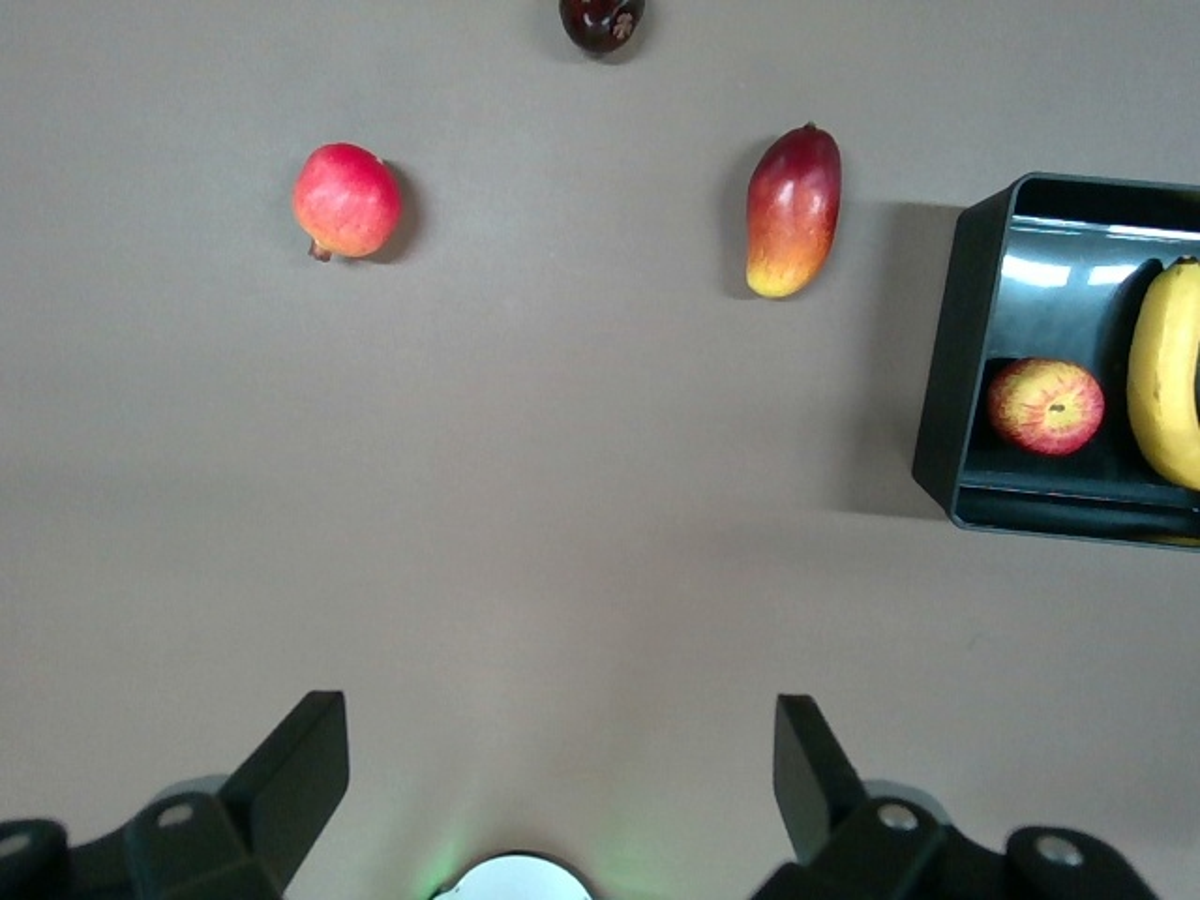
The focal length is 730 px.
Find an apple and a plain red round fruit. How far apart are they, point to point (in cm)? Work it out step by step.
Apple: at (1047, 404), depth ≈ 52.7 cm
Plain red round fruit: at (349, 199), depth ≈ 51.9 cm
Gap in the image plane ≈ 52.7 cm
Depth gap = 52.7 - 51.9 = 0.8 cm
Total distance = sqrt(gap in the image plane^2 + depth gap^2) = sqrt(52.7^2 + 0.8^2) = 52.7 cm
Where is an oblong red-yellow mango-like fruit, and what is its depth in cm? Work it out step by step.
Position in the image: (795, 210)
Edges: (791, 295), (795, 130)
Apparent span = sqrt((795 - 791)^2 + (295 - 130)^2) = 165 px
Real span ≈ 11.5 cm
Distance = focal length * real span / apparent span = 730 * 11.5 / 165 = 50.9 cm
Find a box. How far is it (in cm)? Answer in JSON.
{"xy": [953, 377], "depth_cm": 53.7}
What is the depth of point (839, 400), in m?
0.60
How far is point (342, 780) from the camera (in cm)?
14.9
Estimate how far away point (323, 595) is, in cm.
65.6
